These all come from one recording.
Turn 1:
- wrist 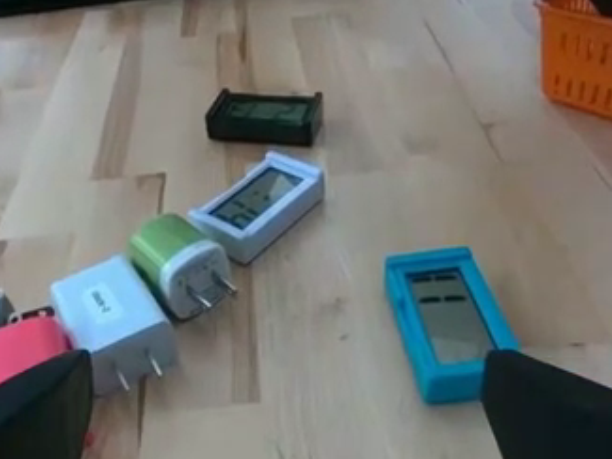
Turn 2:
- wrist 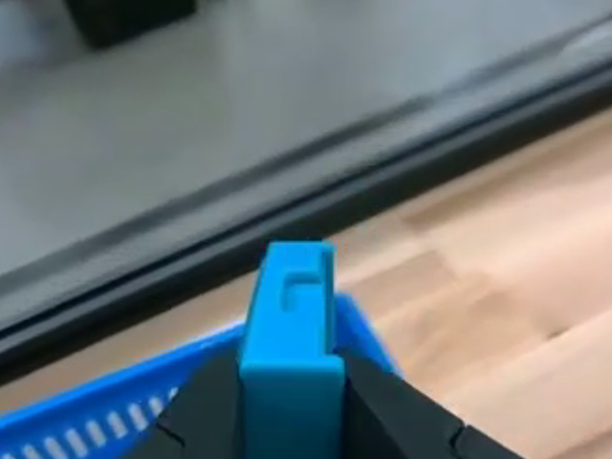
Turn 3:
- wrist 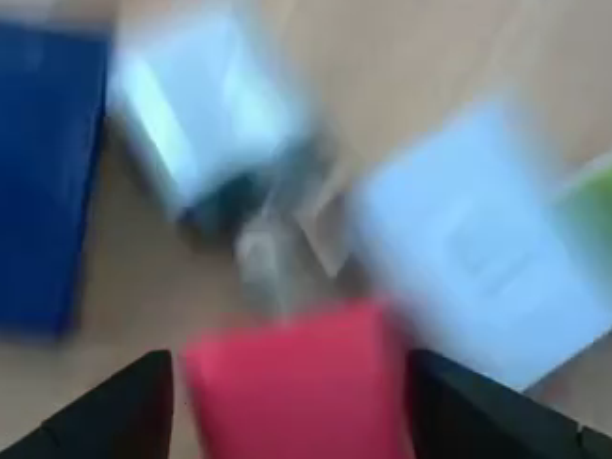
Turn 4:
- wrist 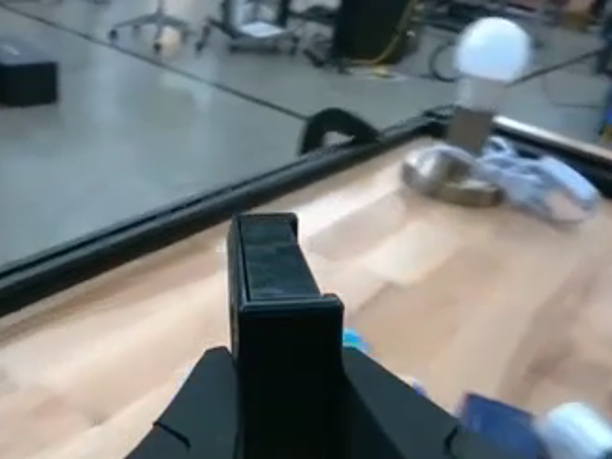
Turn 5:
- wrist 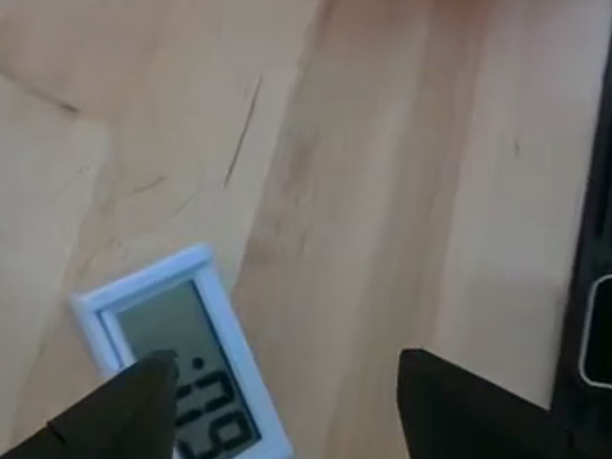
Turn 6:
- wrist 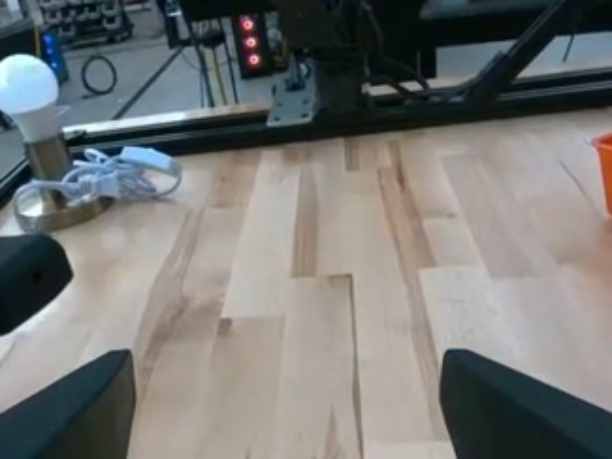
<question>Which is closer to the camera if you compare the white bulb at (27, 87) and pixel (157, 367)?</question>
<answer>pixel (157, 367)</answer>
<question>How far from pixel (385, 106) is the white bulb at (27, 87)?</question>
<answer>approx. 0.367m</answer>
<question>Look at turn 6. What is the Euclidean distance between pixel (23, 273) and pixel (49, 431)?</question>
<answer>approx. 0.206m</answer>
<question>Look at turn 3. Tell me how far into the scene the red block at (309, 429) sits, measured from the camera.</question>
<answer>approx. 0.088m</answer>
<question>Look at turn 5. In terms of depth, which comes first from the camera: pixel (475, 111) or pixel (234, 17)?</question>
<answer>pixel (234, 17)</answer>
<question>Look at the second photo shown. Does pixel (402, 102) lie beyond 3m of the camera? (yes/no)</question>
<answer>no</answer>
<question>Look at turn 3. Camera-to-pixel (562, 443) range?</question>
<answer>approx. 0.072m</answer>
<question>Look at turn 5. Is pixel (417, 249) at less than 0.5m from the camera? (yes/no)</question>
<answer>yes</answer>
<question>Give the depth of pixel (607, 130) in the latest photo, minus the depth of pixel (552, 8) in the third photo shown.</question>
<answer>0.460m</answer>
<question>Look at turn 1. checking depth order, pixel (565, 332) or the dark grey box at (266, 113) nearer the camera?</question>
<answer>pixel (565, 332)</answer>
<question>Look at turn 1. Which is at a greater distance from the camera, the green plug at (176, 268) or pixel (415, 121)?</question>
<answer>pixel (415, 121)</answer>
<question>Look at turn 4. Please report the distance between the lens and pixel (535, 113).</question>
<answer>approx. 3.685m</answer>
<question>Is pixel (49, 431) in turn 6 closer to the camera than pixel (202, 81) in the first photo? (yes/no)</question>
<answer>yes</answer>
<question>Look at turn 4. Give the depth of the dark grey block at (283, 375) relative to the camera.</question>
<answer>approx. 0.091m</answer>
